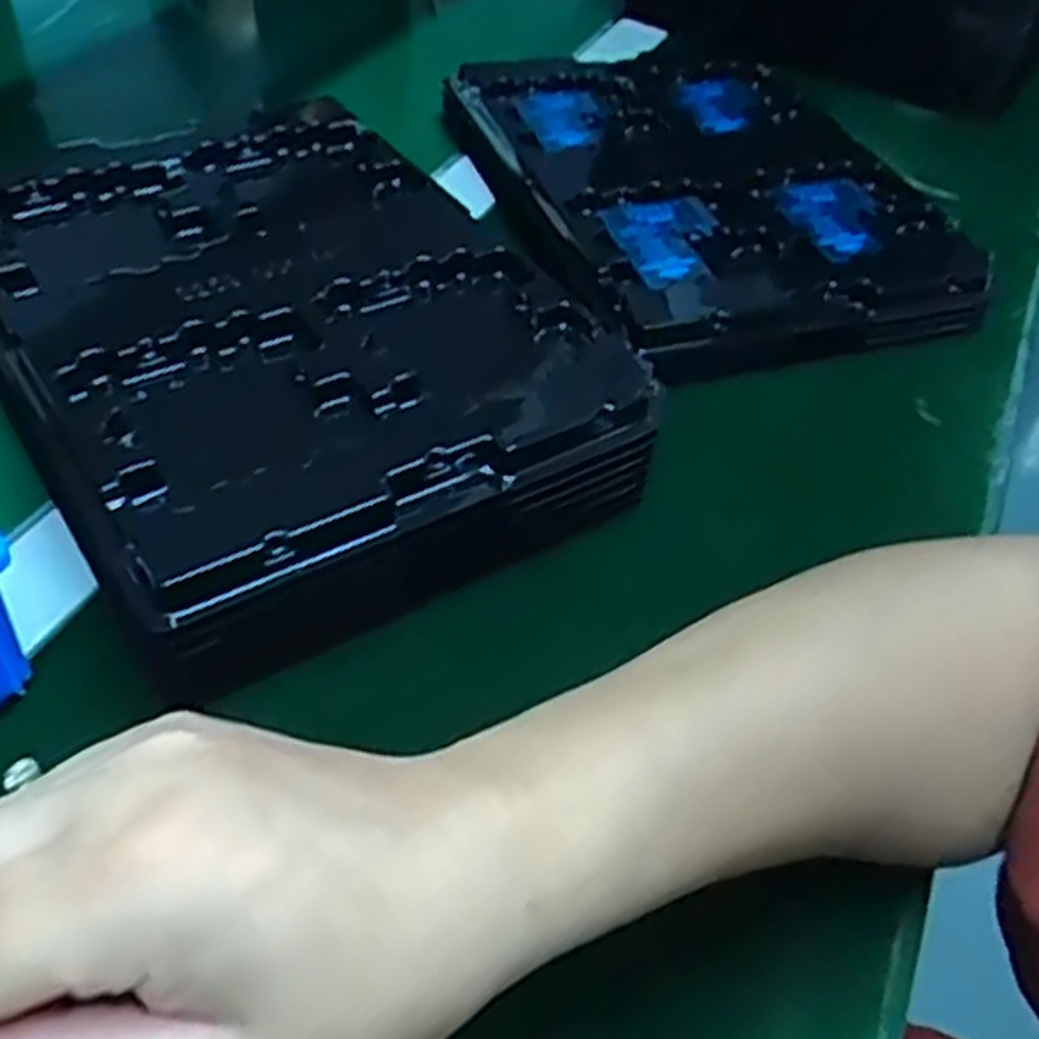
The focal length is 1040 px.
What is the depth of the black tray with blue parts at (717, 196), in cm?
58.2
